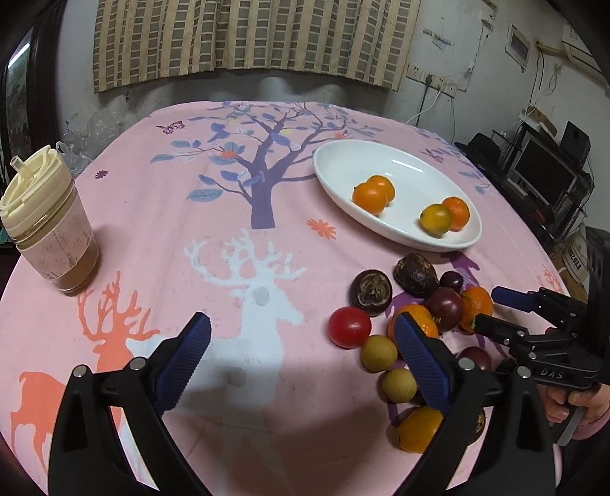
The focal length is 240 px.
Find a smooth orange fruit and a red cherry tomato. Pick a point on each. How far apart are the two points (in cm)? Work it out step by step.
Smooth orange fruit: at (460, 212), depth ≈ 25.7 cm
Red cherry tomato: at (348, 322), depth ≈ 15.0 cm
Difference across the image ≈ 20.6 cm
Depth difference = 25.7 - 15.0 = 10.7 cm
Distance = √(difference across the image² + depth difference²) = √(20.6² + 10.7²) = 23.2 cm
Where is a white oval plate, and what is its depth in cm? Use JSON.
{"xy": [344, 164], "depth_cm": 33.4}
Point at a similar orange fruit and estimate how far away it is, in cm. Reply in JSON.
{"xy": [477, 302], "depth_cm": 16.7}
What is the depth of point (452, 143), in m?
1.100
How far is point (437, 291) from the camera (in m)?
0.172
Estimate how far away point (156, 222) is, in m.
0.214
